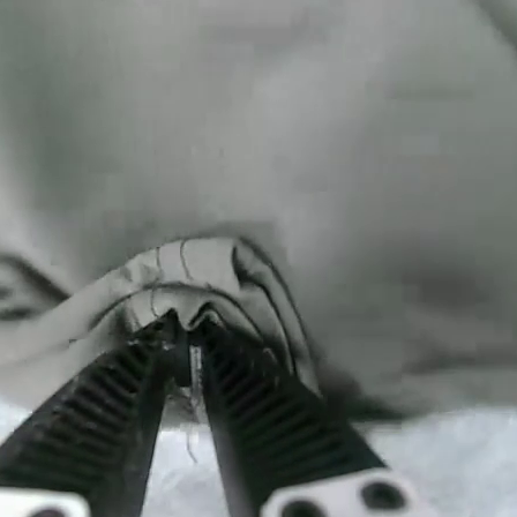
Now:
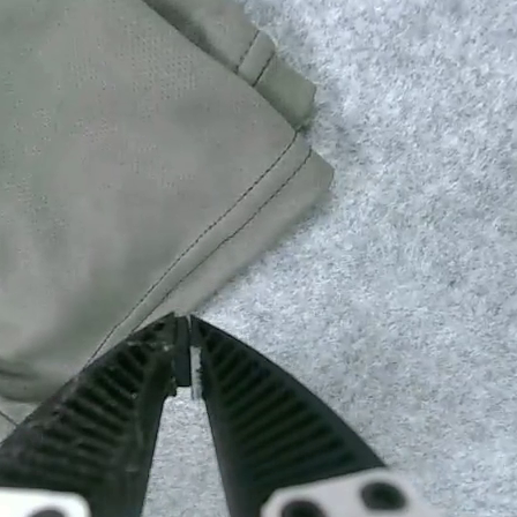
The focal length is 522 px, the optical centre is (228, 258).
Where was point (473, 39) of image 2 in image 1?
out of view
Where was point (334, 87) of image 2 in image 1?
out of view
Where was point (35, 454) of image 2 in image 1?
on the gripper
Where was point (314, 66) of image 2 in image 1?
out of view
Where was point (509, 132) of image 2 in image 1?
out of view
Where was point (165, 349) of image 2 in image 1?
on the gripper
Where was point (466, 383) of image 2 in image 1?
out of view
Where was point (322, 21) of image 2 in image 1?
out of view
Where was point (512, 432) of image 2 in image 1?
out of view
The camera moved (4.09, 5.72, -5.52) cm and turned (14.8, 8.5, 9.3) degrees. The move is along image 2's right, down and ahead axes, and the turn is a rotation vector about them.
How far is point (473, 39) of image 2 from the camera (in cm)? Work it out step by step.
Same point in image 1: out of view, so can't triangulate
Depth ≈ 16.3 cm
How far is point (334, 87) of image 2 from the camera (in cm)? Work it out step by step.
Same point in image 1: out of view, so can't triangulate
Depth ≈ 16.9 cm
